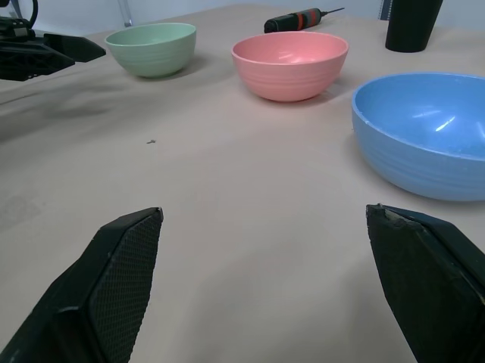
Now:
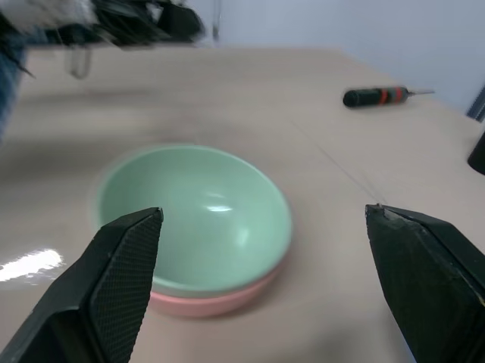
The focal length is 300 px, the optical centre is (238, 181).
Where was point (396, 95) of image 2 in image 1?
[311, 16]
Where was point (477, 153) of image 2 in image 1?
[391, 34]
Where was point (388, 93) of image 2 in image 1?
[303, 15]
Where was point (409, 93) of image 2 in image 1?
[322, 12]
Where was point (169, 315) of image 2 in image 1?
hidden
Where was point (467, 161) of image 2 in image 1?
[385, 46]
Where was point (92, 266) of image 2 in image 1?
on the gripper
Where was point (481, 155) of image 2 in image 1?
[395, 34]
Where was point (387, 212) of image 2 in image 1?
on the gripper
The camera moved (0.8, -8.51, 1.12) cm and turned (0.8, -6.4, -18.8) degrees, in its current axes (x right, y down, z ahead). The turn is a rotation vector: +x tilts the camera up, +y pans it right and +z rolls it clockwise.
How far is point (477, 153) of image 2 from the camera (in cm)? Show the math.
Match in image 1: (391, 34)
Lens distortion: small
Corrected for the turn = (391, 34) rotated by (-0.8, 6.4, 18.8) degrees = (477, 95)
Shift in y = 95 - 153 = -58 px
Pixels from centre = 95 - 181 = -86 px
Depth = (focal length × move down - pixels from centre × move ahead) / shift = (300 × (-8.51) - (-86) × 1.12) / (-58) = (-2553 - (-96.32)) / (-58) = -2456.68 / (-58) = 42.4 cm
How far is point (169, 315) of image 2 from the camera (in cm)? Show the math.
Match in image 1: hidden, so can't triangulate
Depth ≈ 20.8 cm
